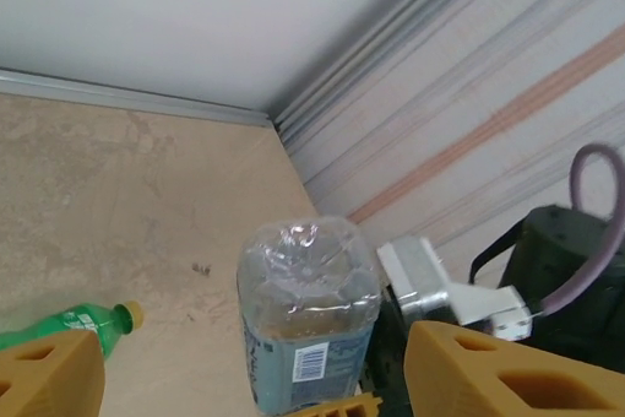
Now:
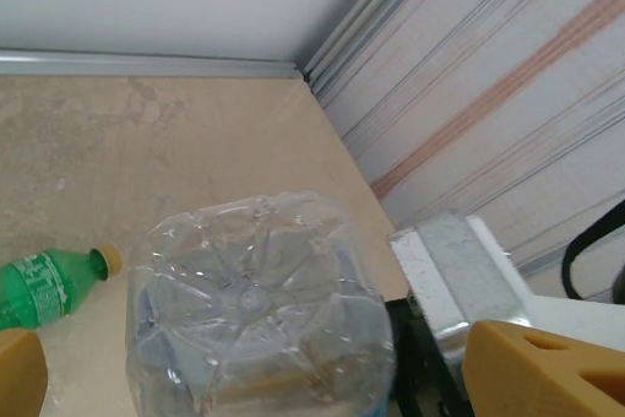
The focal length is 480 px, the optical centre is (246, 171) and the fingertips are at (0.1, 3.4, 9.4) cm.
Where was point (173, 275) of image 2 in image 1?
[268, 256]
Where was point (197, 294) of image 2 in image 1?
[280, 266]
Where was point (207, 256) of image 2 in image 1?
[284, 248]
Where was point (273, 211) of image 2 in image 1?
[319, 226]
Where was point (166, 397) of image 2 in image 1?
[276, 311]
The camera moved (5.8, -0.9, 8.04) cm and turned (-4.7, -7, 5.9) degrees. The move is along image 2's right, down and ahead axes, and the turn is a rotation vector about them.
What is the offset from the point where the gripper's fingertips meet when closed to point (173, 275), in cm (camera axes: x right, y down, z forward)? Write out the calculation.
Match in image 1: (268, 256)
Lens distortion: small
Without the rotation = (268, 256) rotated by (4.7, 7, -5.9) degrees = (333, 211)
Shift in x = 333 - 173 = 160 px
Pixels from centre = 333 - 246 = 87 px
Depth = (focal length * move right - pixels from centre * move ahead) / shift = (480 * 5.8 - 87 * 8.04) / 160 = (2784 - 699.48) / 160 = 2084.52 / 160 = 13.0 cm
Right of the camera = (x - centre x) * depth / focal length = (173 - 246) * 13.0 / 480 = -2.0 cm
Down from the camera = (y - centre y) * depth / focal length = (275 - 171) * 13.0 / 480 = 2.8 cm
Offset = (right, down, depth) - fingertips = (-2.0, 2.8, 13.0) - (0.1, 3.4, 9.4) = (-2.1, -0.6, 3.6) cm
Between the fingers? no
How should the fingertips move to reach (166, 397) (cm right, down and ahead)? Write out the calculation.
Match in image 1: (276, 311)
Lens distortion: small
Without the rotation = (276, 311) rotated by (4.7, 7, -5.9) degrees = (347, 264)
Shift in x = 347 - 166 = 181 px
Pixels from centre = 347 - 246 = 101 px
Depth = (focal length * move right - pixels from centre * move ahead) / shift = (480 * 5.8 - 101 * 8.04) / 181 = (2784 - 812.04) / 181 = 1971.96 / 181 = 10.9 cm
Right of the camera = (x - centre x) * depth / focal length = (166 - 246) * 10.9 / 480 = -1.8 cm
Down from the camera = (y - centre y) * depth / focal length = (397 - 171) * 10.9 / 480 = 5.1 cm
Offset = (right, down, depth) - fingertips = (-1.8, 5.1, 10.9) - (0.1, 3.4, 9.4) = (-1.9, 1.7, 1.5) cm
Between the fingers? no
